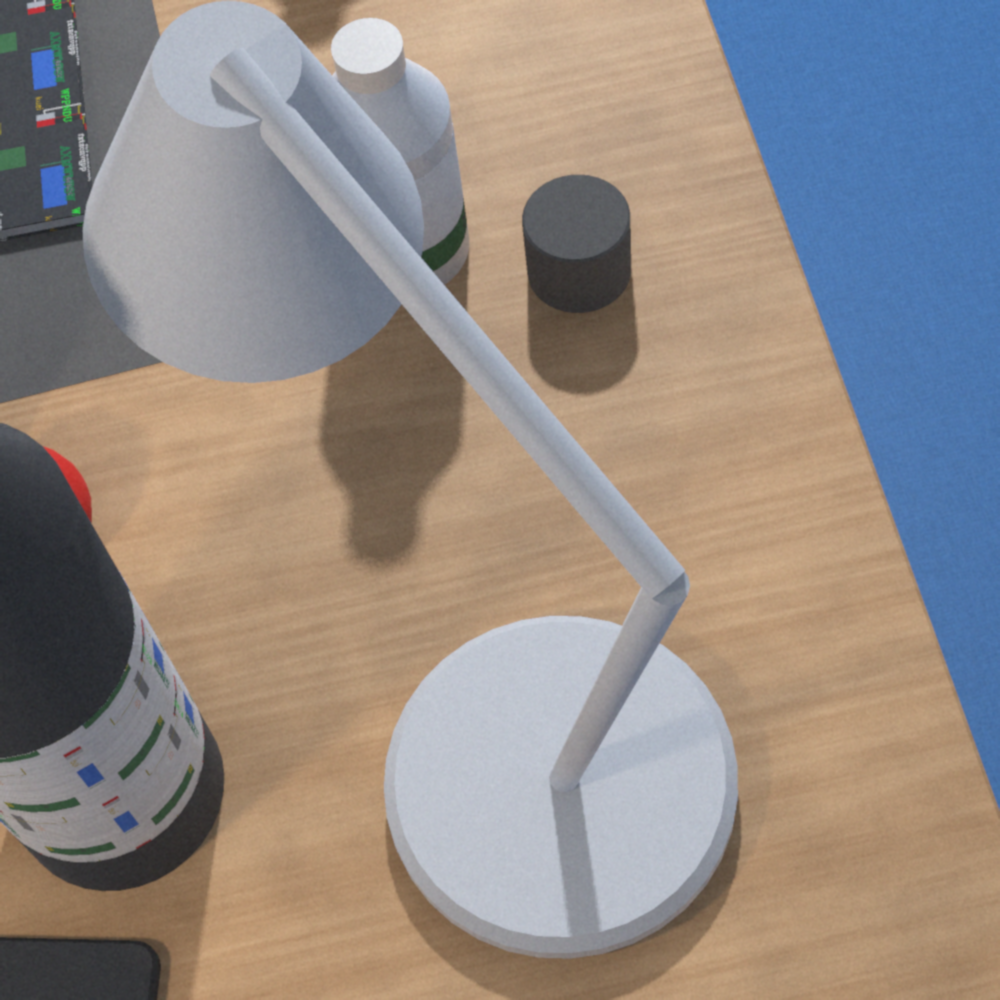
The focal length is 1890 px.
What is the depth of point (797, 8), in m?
2.116
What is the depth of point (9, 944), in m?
0.755
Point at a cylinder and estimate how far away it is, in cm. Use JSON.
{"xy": [577, 243], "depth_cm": 85.3}
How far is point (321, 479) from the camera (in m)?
0.855
